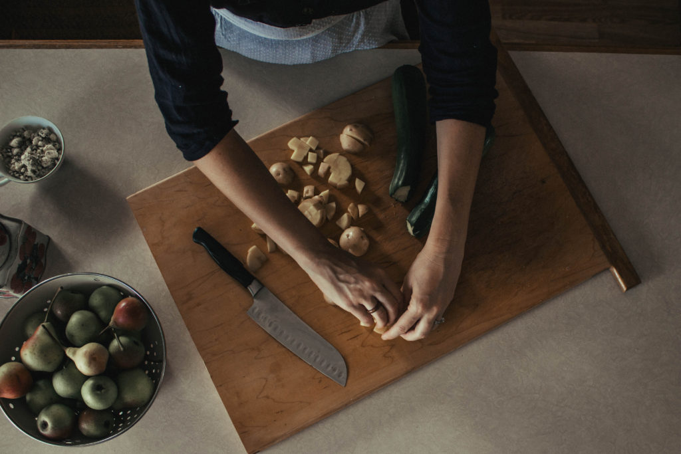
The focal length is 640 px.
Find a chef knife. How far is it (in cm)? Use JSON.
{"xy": [278, 315], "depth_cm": 92.5}
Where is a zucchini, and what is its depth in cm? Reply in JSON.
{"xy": [408, 129], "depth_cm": 94.1}
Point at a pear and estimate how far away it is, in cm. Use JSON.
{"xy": [42, 349], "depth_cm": 83.1}
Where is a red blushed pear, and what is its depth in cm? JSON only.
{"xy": [130, 315], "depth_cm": 84.6}
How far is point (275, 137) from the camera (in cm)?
98.1
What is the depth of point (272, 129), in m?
0.982
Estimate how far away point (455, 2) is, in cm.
82.2
